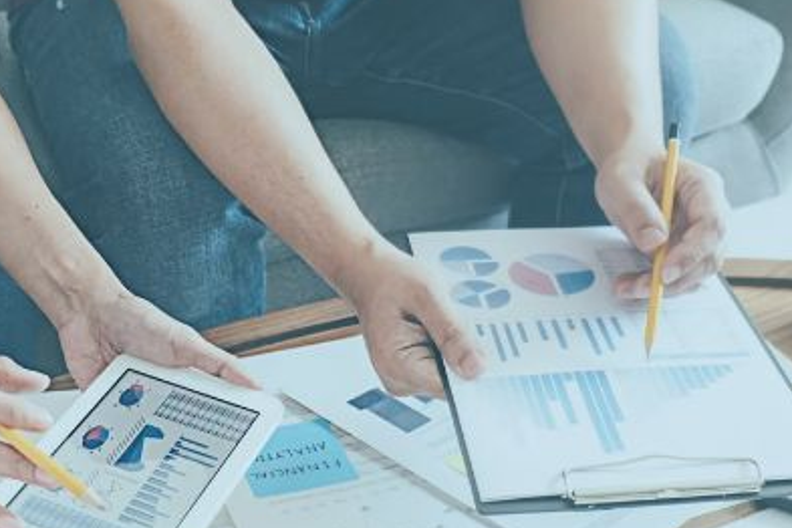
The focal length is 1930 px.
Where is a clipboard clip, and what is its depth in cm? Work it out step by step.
Pixel: (662, 480)
Endpoints: (563, 484), (762, 474)
Apparent size = √((762 - 563)² + (484 - 474)²) = 199 px
Physical size ≈ 11.7 cm
Distance = focal length · physical size / apparent size = 1930 · 11.7 / 199 = 113.5 cm
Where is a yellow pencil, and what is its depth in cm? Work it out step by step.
Pixel: (664, 244)
Endpoints: (647, 357), (676, 127)
Apparent size = √((676 - 647)² + (357 - 127)²) = 232 px
Physical size ≈ 15.7 cm
Distance = focal length · physical size / apparent size = 1930 · 15.7 / 232 = 130.6 cm
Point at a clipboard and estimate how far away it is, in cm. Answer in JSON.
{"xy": [653, 466], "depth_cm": 113.4}
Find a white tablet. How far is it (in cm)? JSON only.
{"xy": [136, 476], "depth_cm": 113.9}
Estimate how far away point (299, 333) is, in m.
1.383
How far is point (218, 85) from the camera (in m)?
1.438
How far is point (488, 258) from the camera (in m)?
1.316
